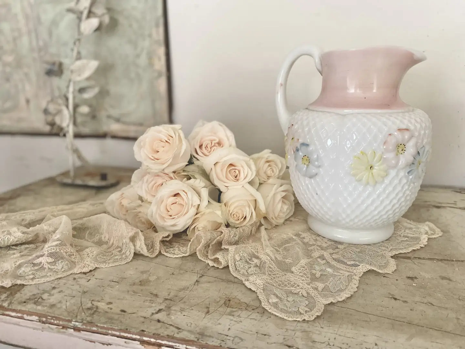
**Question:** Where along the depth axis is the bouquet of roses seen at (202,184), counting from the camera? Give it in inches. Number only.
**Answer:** 23.3

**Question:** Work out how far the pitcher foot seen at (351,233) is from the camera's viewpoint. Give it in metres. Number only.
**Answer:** 0.568

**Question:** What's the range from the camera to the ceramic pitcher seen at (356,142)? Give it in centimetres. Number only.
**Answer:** 51.5

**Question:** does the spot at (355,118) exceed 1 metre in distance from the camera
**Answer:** nope

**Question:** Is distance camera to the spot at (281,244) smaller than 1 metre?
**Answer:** yep

